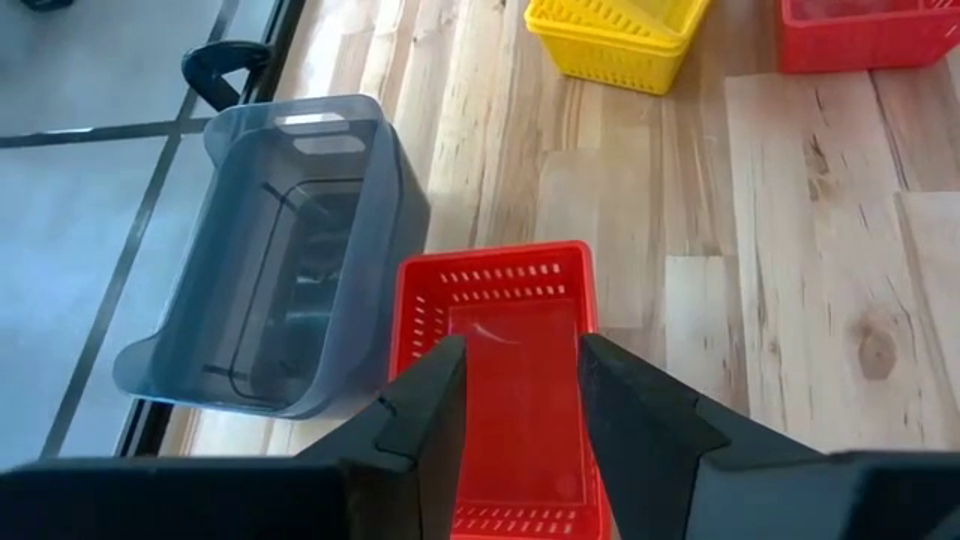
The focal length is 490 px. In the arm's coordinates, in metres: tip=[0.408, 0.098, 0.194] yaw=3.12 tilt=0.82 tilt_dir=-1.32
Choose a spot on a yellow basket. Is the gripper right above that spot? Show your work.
Yellow basket: pixel (602, 54)
Where the gripper would land: (598, 445)
Offset right in the picture ≈ 0.031 m
Offset up in the picture ≈ 0.254 m
Picture right, in the arm's axes = (cos(yaw), sin(yaw)) = (cos(3.12), sin(3.12)) = (-1.000, 0.022)
Picture up, in the arm's axes = (-sin(yaw), cos(yaw)) = (-0.022, -1.000)
Move = offset right × picture right + offset up × picture up = 0.031 × (-1.000, 0.022) + 0.254 × (-0.022, -1.000) = (-0.037, -0.253) m
Goal = tip + move = (0.408, 0.098) + (-0.037, -0.253) = (0.371, -0.155) m
Distance to move = √((-0.037)² + (-0.253)²) = 0.256 m
Lined up (within 0.02 m)? 0.256 ≥ 0.02, so no
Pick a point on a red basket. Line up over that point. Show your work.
Red basket: pixel (504, 297)
Where the gripper would land: (598, 445)
Offset right in the picture ≈ -0.051 m
Offset up in the picture ≈ 0.092 m
Picture right, in the arm's axes = (cos(yaw), sin(yaw)) = (cos(3.12), sin(3.12)) = (-1.000, 0.022)
Picture up, in the arm's axes = (-sin(yaw), cos(yaw)) = (-0.022, -1.000)
Move = offset right × picture right + offset up × picture up = -0.051 × (-1.000, 0.022) + 0.092 × (-0.022, -1.000) = (0.049, -0.093) m
Goal = tip + move = (0.408, 0.098) + (0.049, -0.093) = (0.457, 0.005) m
Distance to move = √(0.049² + (-0.093)²) = 0.105 m
Lined up before moving (within 0.02 m)? 0.105 ≥ 0.02, so no
